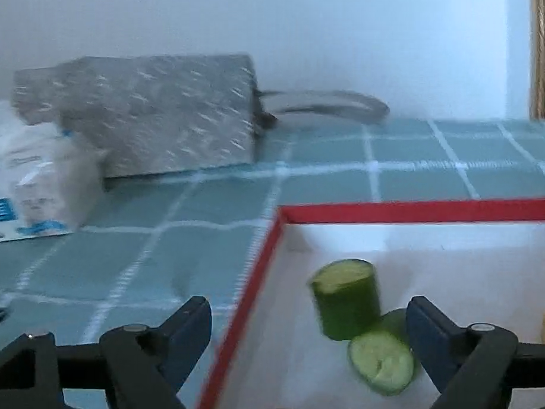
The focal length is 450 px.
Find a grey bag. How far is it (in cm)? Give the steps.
Pixel: (142, 118)
Edges: (199, 55), (201, 167)
Apparent size = √((201 - 199)² + (167 - 55)²) = 112 px
Physical size ≈ 11.5 cm
Depth = focal length · physical size / apparent size = 450 · 11.5 / 112 = 46.2 cm
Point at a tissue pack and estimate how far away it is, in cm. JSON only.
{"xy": [16, 183], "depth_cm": 32.4}
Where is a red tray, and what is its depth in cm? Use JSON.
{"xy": [463, 210], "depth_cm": 28.6}
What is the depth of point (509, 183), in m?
0.386
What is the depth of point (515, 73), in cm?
66.8
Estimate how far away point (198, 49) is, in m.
0.711
